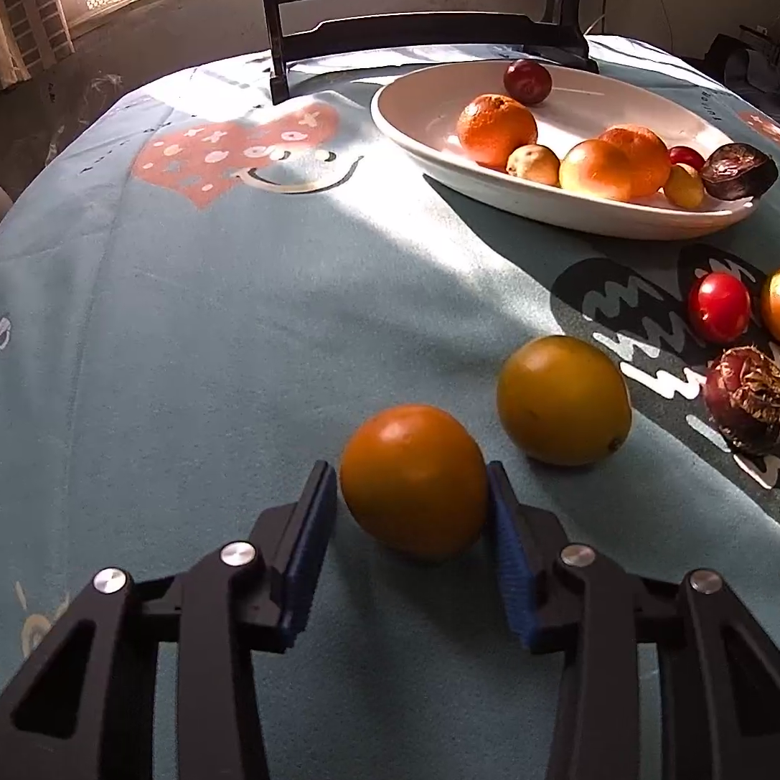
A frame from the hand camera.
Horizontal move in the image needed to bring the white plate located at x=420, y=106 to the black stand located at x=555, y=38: right.
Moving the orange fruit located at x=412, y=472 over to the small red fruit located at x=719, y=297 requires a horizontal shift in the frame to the right.
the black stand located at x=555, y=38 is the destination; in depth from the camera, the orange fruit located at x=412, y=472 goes farther
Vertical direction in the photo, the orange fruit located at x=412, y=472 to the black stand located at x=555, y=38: up.
